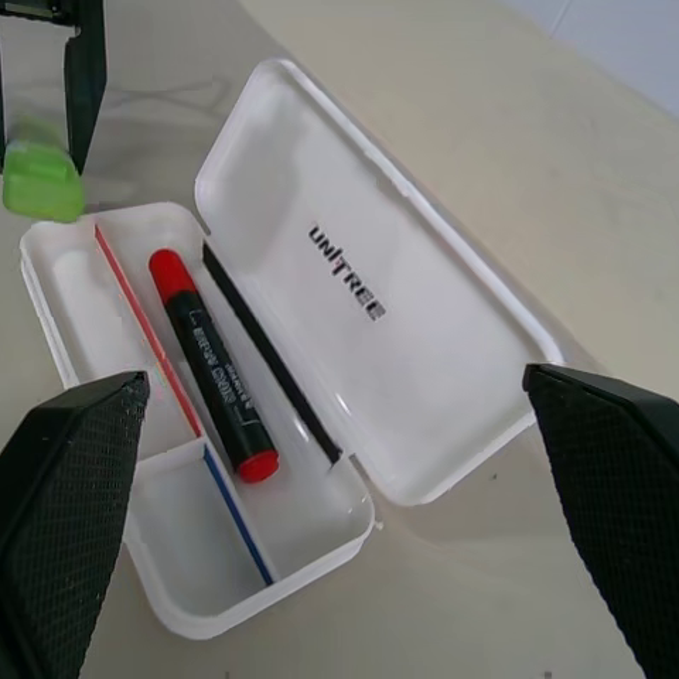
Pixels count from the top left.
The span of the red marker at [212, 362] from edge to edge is 2 centimeters.
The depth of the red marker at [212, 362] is 24 centimeters.
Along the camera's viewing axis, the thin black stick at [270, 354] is 26 centimeters out.
